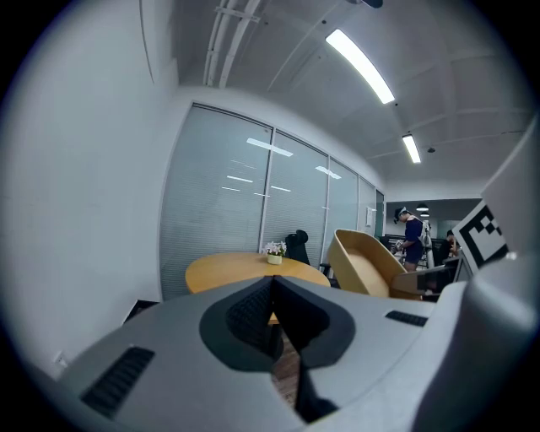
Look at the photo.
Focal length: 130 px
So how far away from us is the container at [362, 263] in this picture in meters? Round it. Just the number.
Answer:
0.2
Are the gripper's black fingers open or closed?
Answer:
The gripper looks open, with a gap between its fingers.
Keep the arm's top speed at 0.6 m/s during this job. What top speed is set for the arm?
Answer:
The arm's top speed is set at 0.6 m/s.
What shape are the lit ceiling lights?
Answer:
The ceiling lights are long, narrow rectangles.
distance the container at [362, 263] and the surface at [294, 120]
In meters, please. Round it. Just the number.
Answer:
2.1
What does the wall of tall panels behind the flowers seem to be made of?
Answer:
Glass panels in frames
